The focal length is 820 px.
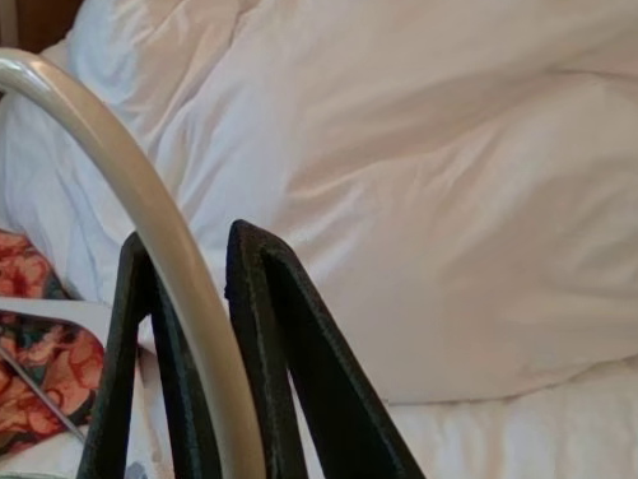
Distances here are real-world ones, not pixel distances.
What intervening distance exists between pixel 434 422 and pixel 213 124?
42.8cm

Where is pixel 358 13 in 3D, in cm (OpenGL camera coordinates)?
(4.0, 26.5, -100.6)

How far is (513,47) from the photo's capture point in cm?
99.2

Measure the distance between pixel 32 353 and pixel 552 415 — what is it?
2.019 ft

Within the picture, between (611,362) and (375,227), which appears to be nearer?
(375,227)

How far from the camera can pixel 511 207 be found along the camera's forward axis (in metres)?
0.966

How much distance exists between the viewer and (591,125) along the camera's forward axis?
1.008 metres

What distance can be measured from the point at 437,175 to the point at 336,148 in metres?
0.116

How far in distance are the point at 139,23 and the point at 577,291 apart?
61.0 centimetres

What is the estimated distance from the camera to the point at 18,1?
4.955 feet

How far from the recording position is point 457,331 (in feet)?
3.162

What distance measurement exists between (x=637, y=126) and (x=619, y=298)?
0.647 ft

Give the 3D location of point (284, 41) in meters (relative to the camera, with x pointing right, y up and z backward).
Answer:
(-0.045, 0.232, -0.985)

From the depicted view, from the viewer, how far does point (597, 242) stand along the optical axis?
3.315ft

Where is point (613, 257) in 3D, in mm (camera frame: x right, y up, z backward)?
(327, -23, -1021)

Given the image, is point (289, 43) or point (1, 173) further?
point (1, 173)

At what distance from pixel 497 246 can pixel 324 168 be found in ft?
0.688

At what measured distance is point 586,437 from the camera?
97.2 centimetres

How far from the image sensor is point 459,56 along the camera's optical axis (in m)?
0.974

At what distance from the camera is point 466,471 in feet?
2.968

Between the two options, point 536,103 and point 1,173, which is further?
point 1,173
